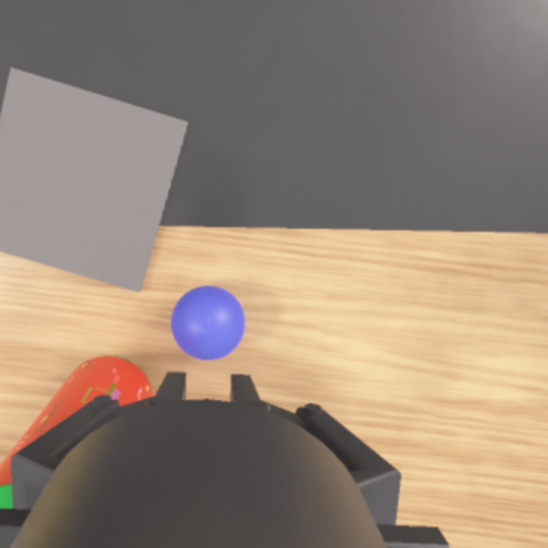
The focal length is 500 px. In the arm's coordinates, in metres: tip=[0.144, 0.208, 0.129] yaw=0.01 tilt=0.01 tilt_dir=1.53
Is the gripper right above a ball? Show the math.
Ball: at (208, 322)
Going straight down, the gripper lands at: (210, 326)
Error right in the image: about -0.001 m
Error up in the image: about 0.002 m
Image right, in the arm's axes = (cos(yaw), sin(yaw)) = (cos(0.01), sin(0.01)) = (1.000, 0.010)
Image up, in the arm's axes = (-sin(yaw), cos(yaw)) = (-0.010, 1.000)
Move = error right * image right + error up * image up = -0.001 * (1.000, 0.010) + 0.002 * (-0.010, 1.000) = (-0.001, 0.002) m
Goal = tip + move = (0.144, 0.208) + (-0.001, 0.002) = (0.143, 0.210) m
Distance to move = sqrt((-0.001)^2 + 0.002^2) = 0.002 m
Lined up (within 0.02 m)? 0.002 < 0.02, so yes
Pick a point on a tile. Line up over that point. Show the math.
Tile: at (78, 180)
Going straight down, the gripper lands at: (210, 326)
Error right in the image: about -0.074 m
Error up in the image: about 0.069 m
Image right, in the arm's axes = (cos(yaw), sin(yaw)) = (cos(0.01), sin(0.01)) = (1.000, 0.010)
Image up, in the arm's axes = (-sin(yaw), cos(yaw)) = (-0.010, 1.000)
Move = error right * image right + error up * image up = -0.074 * (1.000, 0.010) + 0.069 * (-0.010, 1.000) = (-0.075, 0.068) m
Goal = tip + move = (0.144, 0.208) + (-0.075, 0.068) = (0.069, 0.276) m
Distance to move = sqrt((-0.075)^2 + 0.068^2) = 0.101 m
Lined up before moving (within 0.02 m)? 0.101 >= 0.02, so no
